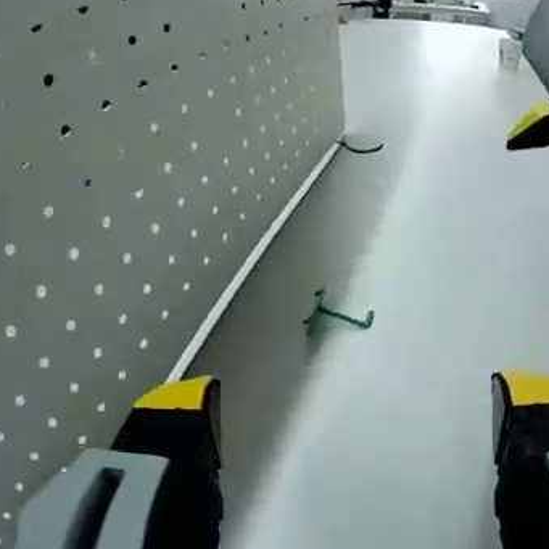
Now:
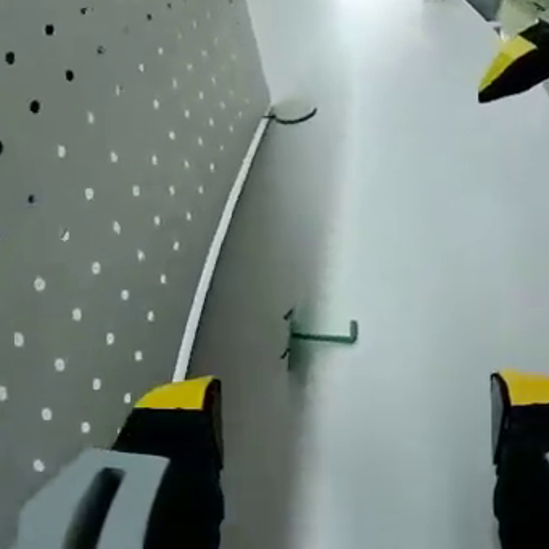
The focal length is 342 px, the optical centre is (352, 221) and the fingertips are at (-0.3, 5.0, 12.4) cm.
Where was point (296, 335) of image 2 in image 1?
[321, 309]
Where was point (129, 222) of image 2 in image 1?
[192, 202]
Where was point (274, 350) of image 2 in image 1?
[298, 319]
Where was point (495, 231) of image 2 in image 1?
[508, 266]
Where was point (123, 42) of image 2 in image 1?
[216, 57]
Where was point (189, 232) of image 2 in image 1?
[238, 230]
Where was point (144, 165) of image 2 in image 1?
[214, 162]
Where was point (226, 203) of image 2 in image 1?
[279, 214]
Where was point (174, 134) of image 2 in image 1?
[247, 143]
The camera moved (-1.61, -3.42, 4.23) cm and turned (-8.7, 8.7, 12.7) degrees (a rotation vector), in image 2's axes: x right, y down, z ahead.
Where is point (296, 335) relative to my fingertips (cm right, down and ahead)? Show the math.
Match in image 1: (321, 309)
Lens distortion: small
With the camera's turn undone = (321, 309) rotated by (8.7, -8.7, -12.7) degrees = (284, 267)
Shift in y = 267 - 335 = -68 px
Pixels from centre = 267 - 221 = 46 px
Depth = (focal length · move down - pixels from centre · move ahead) / shift = (342 · (-3.42) - 46 · 4.23) / (-68) = (-1169.64 - 194.58) / (-68) = -1364.22 / (-68) = 20.1 cm
Right of the camera ≈ -3.5 cm
Down from the camera ≈ 7.0 cm
From the fingertips = (right, down, depth) - fingertips = (-3.5, 7.0, 20.1) - (-0.3, 5.0, 12.4) = (-3.2, 2.0, 7.7) cm
Between the fingers? no
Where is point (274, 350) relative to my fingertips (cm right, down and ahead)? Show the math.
Match in image 1: (298, 319)
Lens distortion: small
With the camera's turn undone = (298, 319) rotated by (8.7, -8.7, -12.7) degrees = (264, 282)
Shift in y = 282 - 350 = -68 px
Pixels from centre = 282 - 221 = 61 px
Depth = (focal length · move down - pixels from centre · move ahead) / shift = (342 · (-3.42) - 61 · 4.23) / (-68) = (-1169.64 - 258.03) / (-68) = -1427.67 / (-68) = 21.0 cm
Right of the camera ≈ -5.2 cm
Down from the camera ≈ 8.5 cm
From the fingertips = (right, down, depth) - fingertips = (-5.2, 8.5, 21.0) - (-0.3, 5.0, 12.4) = (-4.9, 3.5, 8.6) cm
Between the fingers? no
